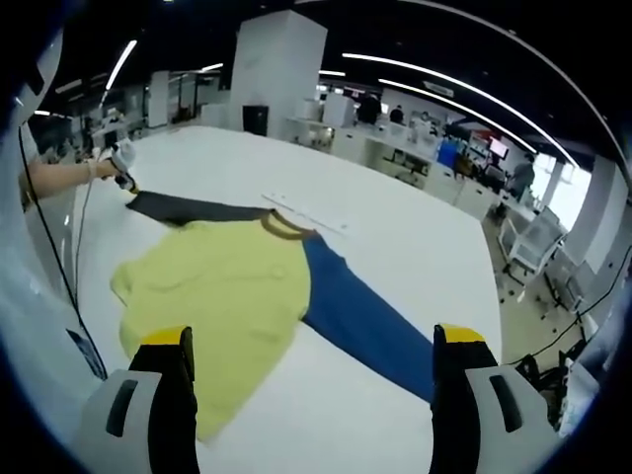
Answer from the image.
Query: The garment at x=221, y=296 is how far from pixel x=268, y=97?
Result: Just about 3.026 metres.
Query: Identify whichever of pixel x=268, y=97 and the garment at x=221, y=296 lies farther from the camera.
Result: Pixel x=268, y=97 is the farther one.
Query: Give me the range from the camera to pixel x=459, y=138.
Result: About 4.265 metres.
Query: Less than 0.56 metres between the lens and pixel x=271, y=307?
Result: Yes
